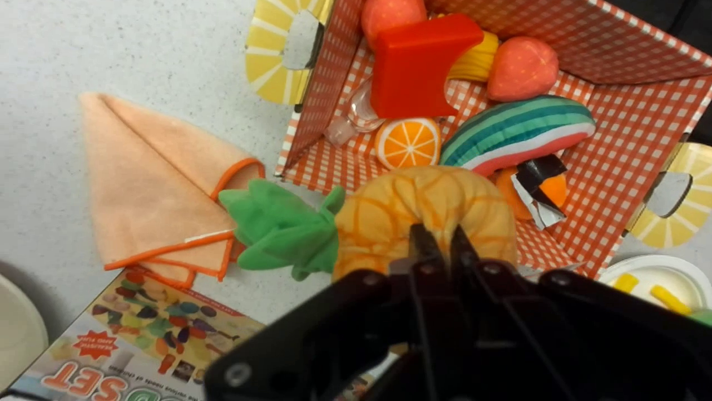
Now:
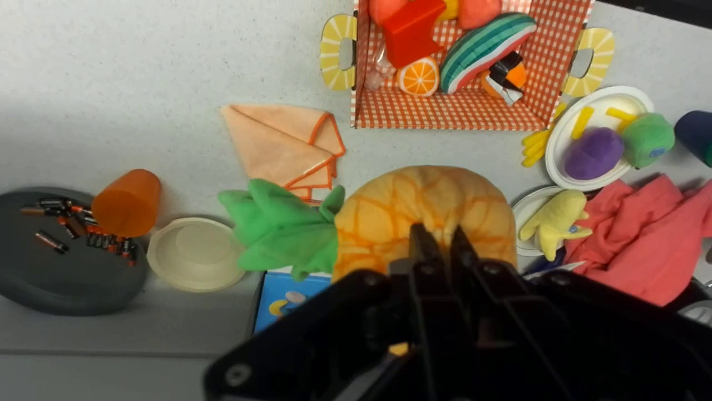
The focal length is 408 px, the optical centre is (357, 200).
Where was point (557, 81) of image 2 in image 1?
[621, 213]
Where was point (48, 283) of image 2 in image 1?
out of view
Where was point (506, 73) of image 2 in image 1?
[541, 180]
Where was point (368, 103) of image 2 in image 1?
[319, 155]
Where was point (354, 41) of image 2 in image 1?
[320, 29]
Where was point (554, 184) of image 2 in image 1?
hidden
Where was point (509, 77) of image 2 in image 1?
[545, 187]
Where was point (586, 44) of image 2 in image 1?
[682, 166]
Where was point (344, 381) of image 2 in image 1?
on the gripper
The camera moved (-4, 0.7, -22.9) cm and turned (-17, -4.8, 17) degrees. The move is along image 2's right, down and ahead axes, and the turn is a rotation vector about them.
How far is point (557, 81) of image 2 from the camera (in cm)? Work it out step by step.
Match in image 1: (621, 213)
Lens distortion: small
Corrected for the turn = (621, 213) rotated by (17, 4.8, -17) degrees = (664, -8)
Disparity in x = 664 − 557 = 107 px
Pixels from centre = 664 − 357 = 307 px
Depth = (focal length × move right − pixels from centre × move ahead) ÷ disparity = (408 × (-4) − 307 × (-22.9)) ÷ 107 = (-1632 − (-7030.3)) ÷ 107 = 5398.3 ÷ 107 = 50.5 cm
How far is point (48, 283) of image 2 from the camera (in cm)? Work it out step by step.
Match in image 1: out of view, so can't triangulate
Depth ≈ 66.9 cm
